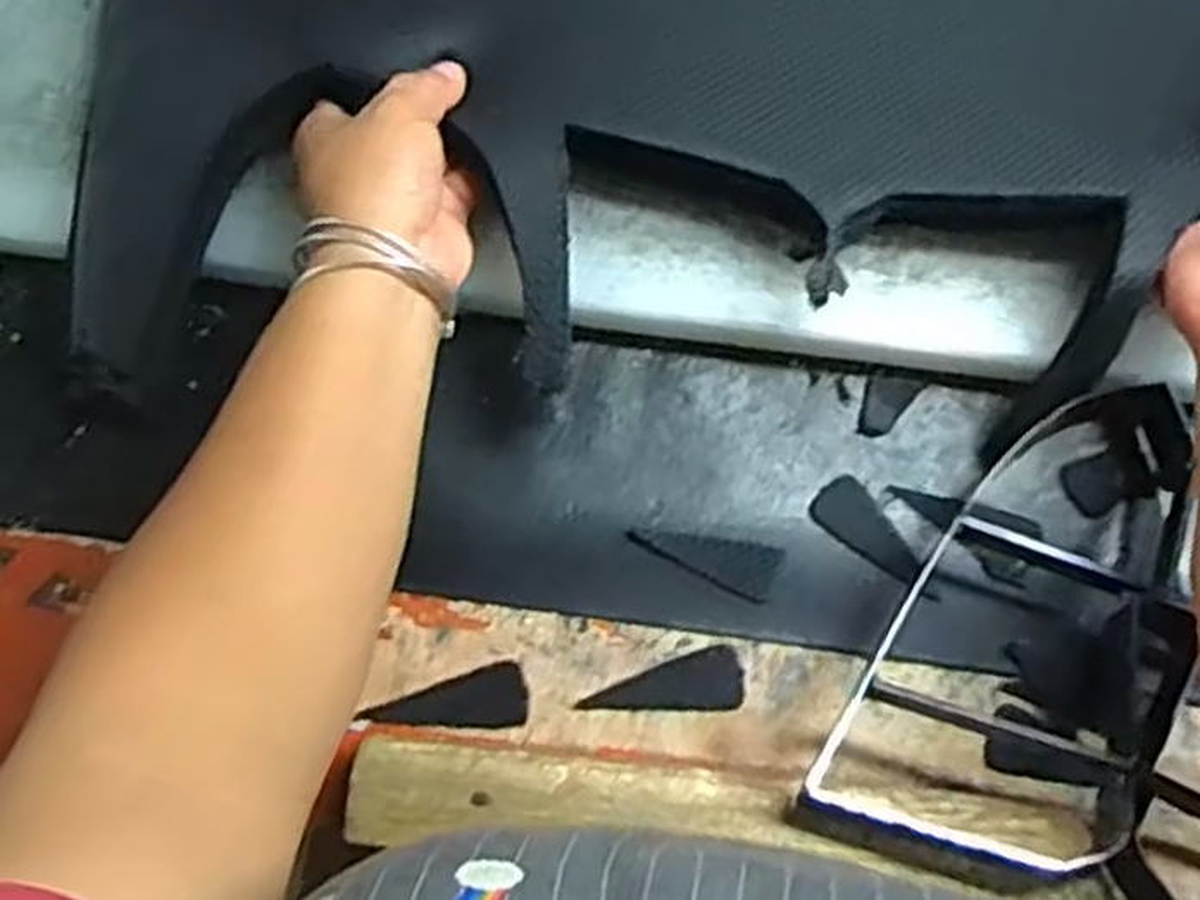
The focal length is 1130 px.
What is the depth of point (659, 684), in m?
0.49
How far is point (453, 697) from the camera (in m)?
0.49
